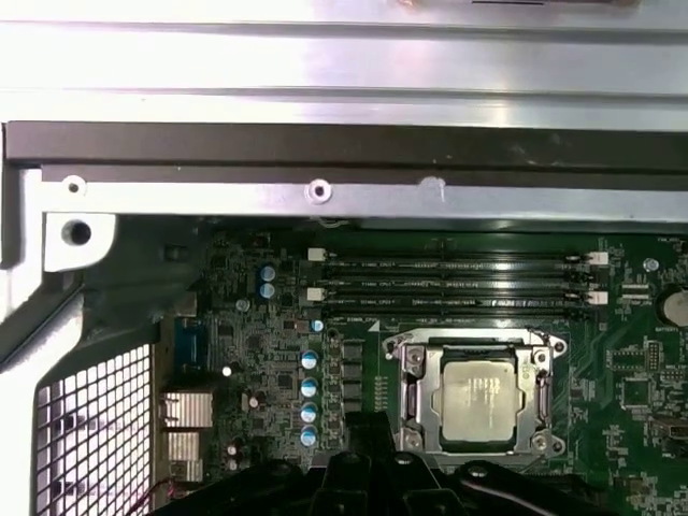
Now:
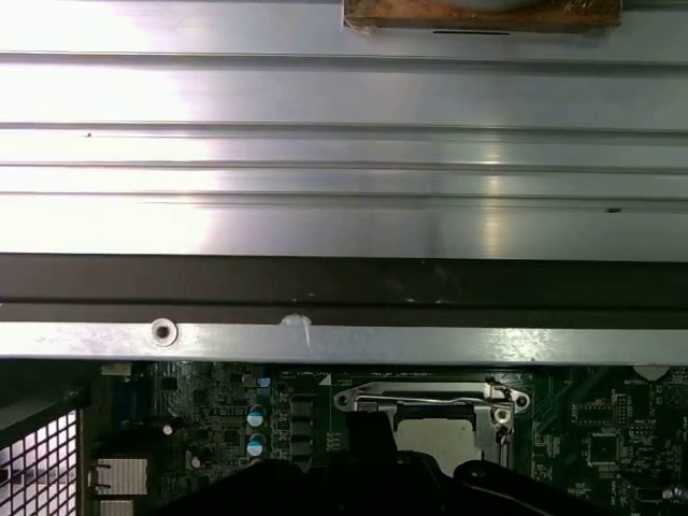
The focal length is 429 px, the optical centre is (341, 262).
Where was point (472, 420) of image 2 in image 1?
[513, 363]
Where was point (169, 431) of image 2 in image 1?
[228, 373]
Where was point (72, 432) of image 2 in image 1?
[146, 365]
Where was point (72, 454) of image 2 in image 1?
[146, 385]
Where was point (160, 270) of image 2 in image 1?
[319, 137]
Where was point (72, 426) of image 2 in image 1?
[146, 358]
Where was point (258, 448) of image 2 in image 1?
[311, 390]
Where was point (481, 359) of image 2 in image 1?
[587, 216]
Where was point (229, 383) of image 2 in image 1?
[283, 329]
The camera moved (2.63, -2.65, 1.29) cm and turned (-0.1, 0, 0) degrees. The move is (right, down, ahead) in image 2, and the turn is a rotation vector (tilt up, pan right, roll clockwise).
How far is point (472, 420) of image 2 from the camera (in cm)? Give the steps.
In image 1: (513, 363)
Lens distortion: small
Without the rotation = (513, 363) rotated by (0.1, 0, 0) degrees = (513, 362)
Shift in y = 362 − 420 = -58 px
Pixels from centre = 362 − 262 = 100 px
Depth = (focal length × move down − pixels from centre × move ahead) ÷ shift = (429 × (-2.65) − 100 × 1.29) ÷ (-58) = (-1136.85 − 129) ÷ (-58) = -1265.85 ÷ (-58) = 21.8 cm
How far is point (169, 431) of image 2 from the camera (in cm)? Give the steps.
In image 1: (228, 373)
Lens distortion: small
Without the rotation = (228, 373) rotated by (0.1, 0, 0) degrees = (228, 372)
Shift in x = 228 − 169 = 59 px
Pixels from centre = 228 − 341 = -113 px
Depth = (focal length × move right − pixels from centre × move ahead) ÷ shift = (429 × 2.63 − (-113) × 1.29) ÷ 59 = (1128.27 − (-145.77)) ÷ 59 = 1274.04 ÷ 59 = 21.6 cm
